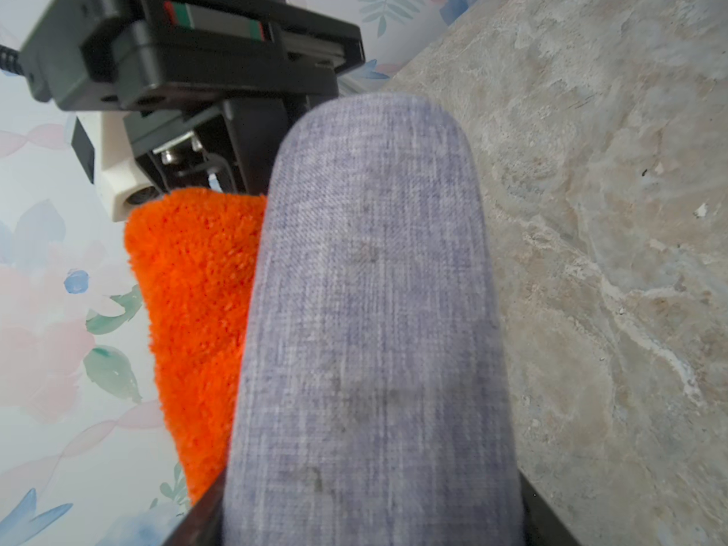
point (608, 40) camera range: 33.2 cm
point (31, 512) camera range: 46.7 cm
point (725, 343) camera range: 21.4 cm
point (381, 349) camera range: 7.8 cm
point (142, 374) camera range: 55.0 cm
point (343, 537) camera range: 7.1 cm
